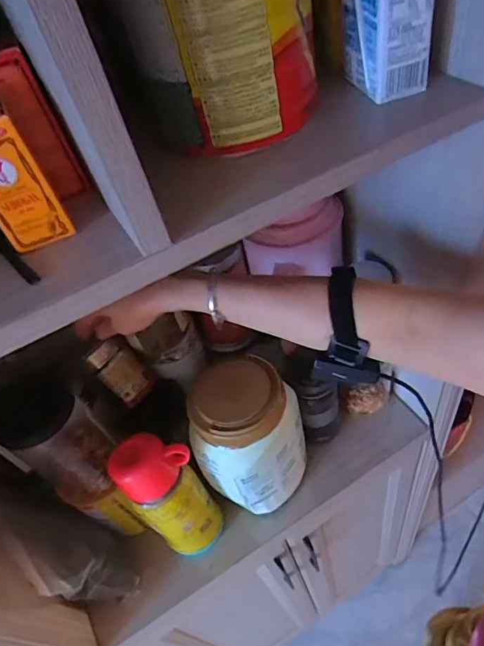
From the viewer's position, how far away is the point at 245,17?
283 millimetres

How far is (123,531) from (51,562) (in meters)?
0.13

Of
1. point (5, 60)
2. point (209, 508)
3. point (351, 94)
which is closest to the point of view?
point (5, 60)

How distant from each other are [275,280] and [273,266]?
136mm

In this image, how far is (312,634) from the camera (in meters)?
1.13

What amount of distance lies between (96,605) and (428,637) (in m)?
0.43

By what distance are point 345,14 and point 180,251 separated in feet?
0.75

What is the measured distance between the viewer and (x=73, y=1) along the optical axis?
202mm

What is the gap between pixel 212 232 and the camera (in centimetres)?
28.8

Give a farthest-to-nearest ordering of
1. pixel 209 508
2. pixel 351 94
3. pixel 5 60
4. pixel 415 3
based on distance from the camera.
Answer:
pixel 209 508 > pixel 351 94 > pixel 415 3 > pixel 5 60

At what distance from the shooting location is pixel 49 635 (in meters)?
0.46

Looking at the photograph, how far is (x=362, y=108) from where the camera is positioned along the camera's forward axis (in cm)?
35.6

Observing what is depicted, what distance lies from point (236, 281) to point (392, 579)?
3.875ft

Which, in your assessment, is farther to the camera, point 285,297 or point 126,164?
point 285,297

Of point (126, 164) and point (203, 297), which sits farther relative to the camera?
point (203, 297)

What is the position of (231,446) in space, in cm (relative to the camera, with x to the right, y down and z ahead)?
(-0.9, 13.7, 47.9)

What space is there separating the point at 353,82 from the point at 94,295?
26.3cm

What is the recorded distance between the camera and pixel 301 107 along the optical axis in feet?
1.08

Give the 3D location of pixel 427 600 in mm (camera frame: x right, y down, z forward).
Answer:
(526, 788, 1135)

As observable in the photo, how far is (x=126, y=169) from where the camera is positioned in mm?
247

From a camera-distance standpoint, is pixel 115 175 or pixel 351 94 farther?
pixel 351 94

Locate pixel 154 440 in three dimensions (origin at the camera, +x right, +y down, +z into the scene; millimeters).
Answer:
(-88, 127, 474)

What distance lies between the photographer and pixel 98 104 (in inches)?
8.90
